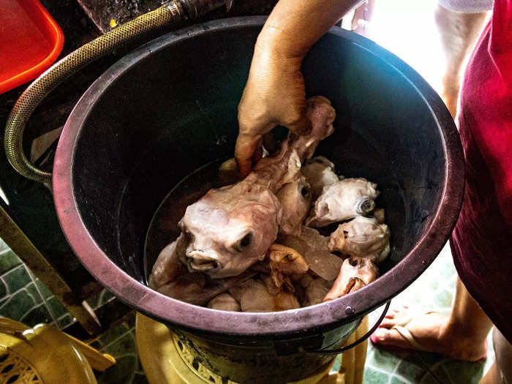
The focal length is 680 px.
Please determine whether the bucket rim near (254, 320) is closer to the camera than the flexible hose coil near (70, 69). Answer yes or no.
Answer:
yes
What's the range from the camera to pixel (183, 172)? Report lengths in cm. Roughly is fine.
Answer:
99
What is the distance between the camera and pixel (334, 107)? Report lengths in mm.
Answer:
931
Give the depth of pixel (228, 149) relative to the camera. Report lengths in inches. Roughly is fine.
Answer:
40
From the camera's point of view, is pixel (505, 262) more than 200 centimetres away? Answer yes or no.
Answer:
no
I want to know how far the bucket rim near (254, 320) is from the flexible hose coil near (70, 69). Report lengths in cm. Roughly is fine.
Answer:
38
